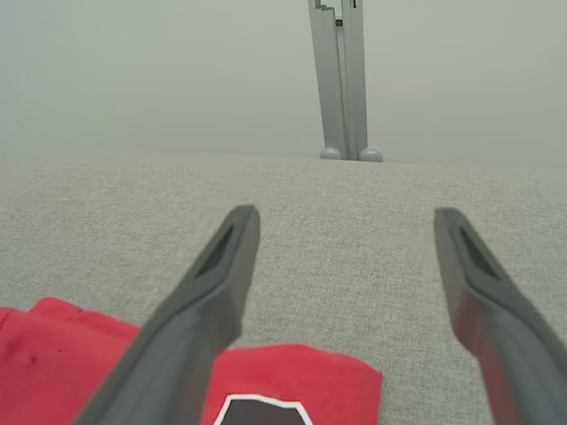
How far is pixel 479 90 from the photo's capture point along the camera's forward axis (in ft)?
2.046

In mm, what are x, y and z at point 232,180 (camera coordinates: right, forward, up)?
(-47, 427, 31)

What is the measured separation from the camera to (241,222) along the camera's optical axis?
10.0cm

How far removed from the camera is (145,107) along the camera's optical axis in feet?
2.723

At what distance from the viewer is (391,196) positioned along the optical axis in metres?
0.365

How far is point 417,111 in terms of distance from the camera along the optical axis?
0.675 m

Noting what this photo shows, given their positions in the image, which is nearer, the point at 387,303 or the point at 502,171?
the point at 387,303

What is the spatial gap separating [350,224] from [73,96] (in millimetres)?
733

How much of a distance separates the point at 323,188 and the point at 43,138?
784 mm

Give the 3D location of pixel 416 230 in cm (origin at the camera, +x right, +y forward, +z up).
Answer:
(9.8, 31.8, -1.3)

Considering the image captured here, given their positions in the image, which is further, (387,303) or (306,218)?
(306,218)

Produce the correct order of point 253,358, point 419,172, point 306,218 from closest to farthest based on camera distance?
point 253,358, point 306,218, point 419,172

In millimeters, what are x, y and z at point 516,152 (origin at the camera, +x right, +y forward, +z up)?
(366, 656, 93)

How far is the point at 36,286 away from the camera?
1.087 feet

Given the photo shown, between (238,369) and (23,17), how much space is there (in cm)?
85.2

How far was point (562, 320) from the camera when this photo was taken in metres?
0.234

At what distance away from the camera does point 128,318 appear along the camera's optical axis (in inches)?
11.36

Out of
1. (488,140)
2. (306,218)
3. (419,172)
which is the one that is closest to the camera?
(306,218)

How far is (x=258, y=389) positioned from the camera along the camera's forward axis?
0.195 m

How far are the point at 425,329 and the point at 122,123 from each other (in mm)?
770

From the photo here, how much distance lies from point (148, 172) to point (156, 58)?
0.379 metres

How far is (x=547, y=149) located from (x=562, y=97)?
0.086m

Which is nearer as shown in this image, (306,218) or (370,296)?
(370,296)
